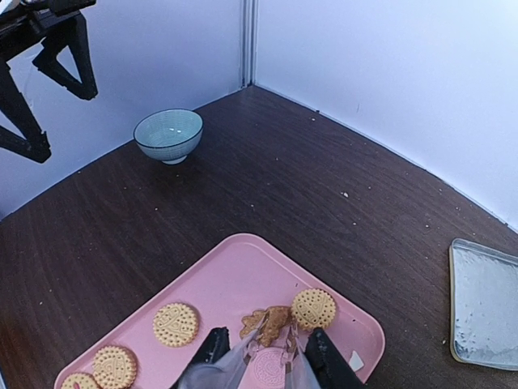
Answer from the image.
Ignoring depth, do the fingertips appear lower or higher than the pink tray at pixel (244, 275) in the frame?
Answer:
lower
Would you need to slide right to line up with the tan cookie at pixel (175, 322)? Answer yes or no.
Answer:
no
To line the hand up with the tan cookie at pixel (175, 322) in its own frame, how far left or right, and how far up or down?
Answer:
left: 9.0 centimetres, down: 13.1 centimetres
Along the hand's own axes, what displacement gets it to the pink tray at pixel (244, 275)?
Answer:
left: 2.4 centimetres, down: 11.9 centimetres, forward: 17.4 centimetres
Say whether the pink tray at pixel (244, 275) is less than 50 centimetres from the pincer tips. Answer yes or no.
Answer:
yes
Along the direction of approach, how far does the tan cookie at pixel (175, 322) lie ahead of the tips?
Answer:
11.1 centimetres
